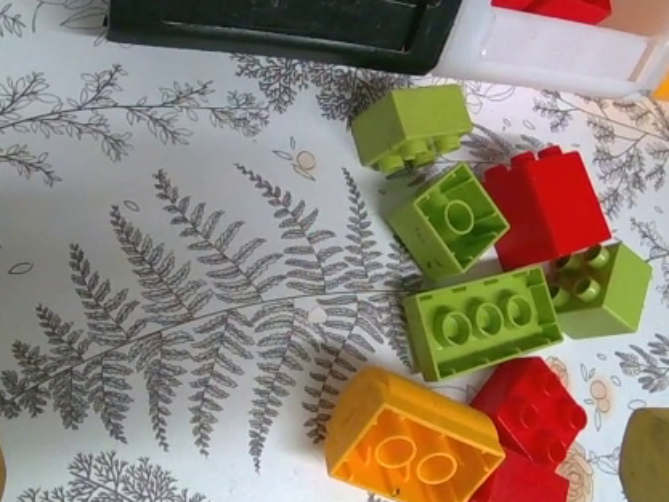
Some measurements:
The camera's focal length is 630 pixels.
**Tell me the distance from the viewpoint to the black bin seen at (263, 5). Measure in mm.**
The depth is 197 millimetres.

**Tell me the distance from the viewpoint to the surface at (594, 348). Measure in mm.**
The depth is 281 millimetres.

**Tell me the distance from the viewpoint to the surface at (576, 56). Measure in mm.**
The depth is 261 millimetres.

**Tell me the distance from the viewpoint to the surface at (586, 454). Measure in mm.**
The depth is 266 millimetres.

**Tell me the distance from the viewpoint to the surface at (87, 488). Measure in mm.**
The depth is 180 millimetres.

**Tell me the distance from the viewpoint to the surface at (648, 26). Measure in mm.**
The depth is 278 millimetres.

